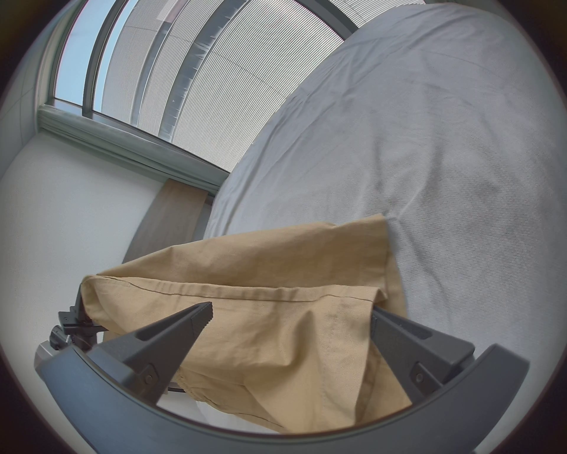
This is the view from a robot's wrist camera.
At what distance from the camera does the spot at (x=379, y=225) appear (inches)? No need to be exact. Digits only. Answer: 5
At what distance from the camera does the spot at (x=414, y=253) appear (inches)? No need to be exact. Digits only. Answer: 4
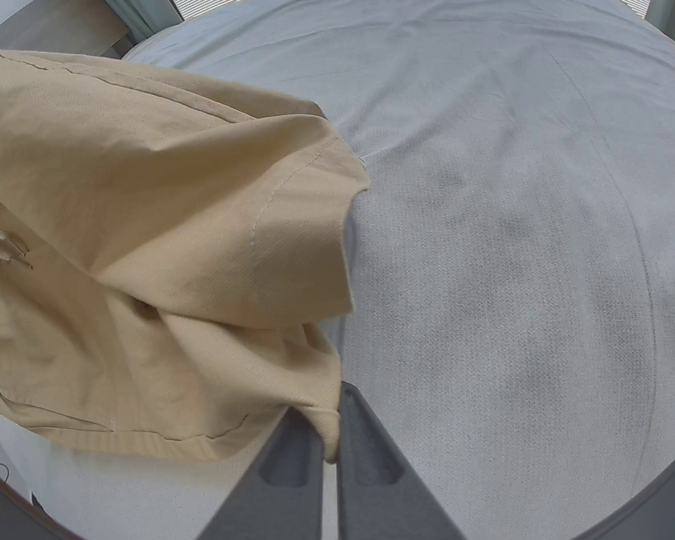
At what distance from the camera does the spot at (x=452, y=120) appear (inches)? No need to be exact. Digits only. Answer: 8
At what distance from the camera does the spot at (x=546, y=212) appear (inches)? No need to be exact. Digits only. Answer: 6
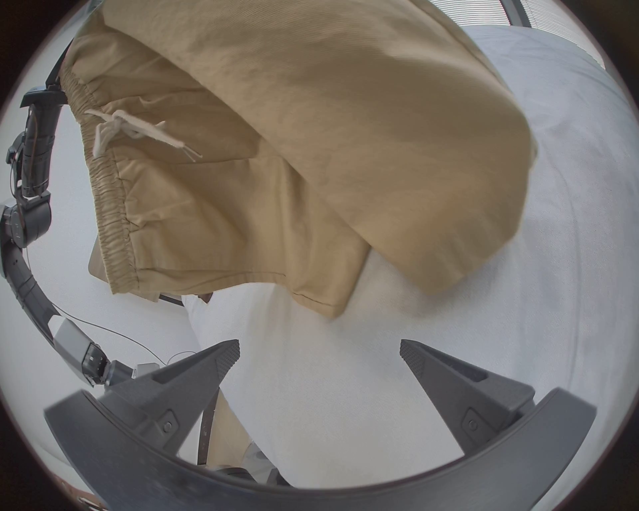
At what distance from the camera does the spot at (x=248, y=365) appear (inches)? No need to be exact. Digits only. Answer: 9
At what distance from the camera does the spot at (x=228, y=306) appear (inches)? No need to be exact. Digits only. Answer: 12
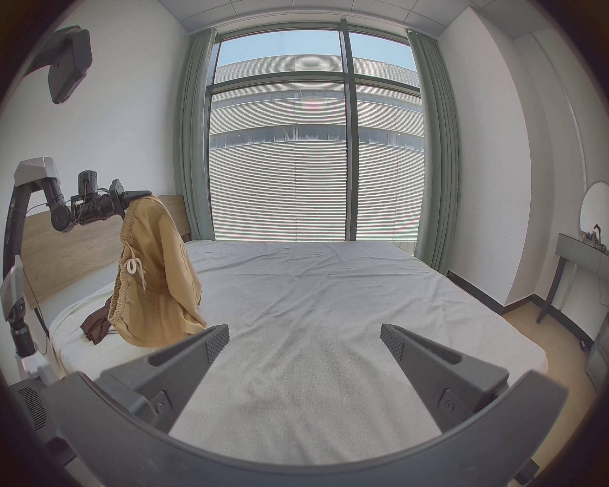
At what distance from the camera does the spot at (x=357, y=177) appear (inches)? No need to be exact. Digits only. Answer: 53
At what distance from the camera does the spot at (x=294, y=319) appear (inches)? No need to be exact. Digits only. Answer: 20
